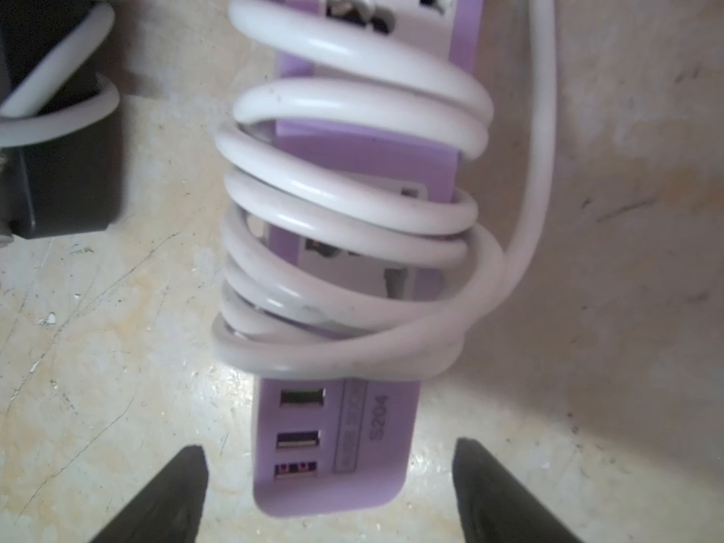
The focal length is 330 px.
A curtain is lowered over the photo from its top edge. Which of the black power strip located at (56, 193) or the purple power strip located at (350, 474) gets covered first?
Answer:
the black power strip
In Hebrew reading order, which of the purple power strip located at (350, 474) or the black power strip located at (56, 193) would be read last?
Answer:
the black power strip
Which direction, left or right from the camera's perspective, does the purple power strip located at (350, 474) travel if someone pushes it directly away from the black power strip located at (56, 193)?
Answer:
right
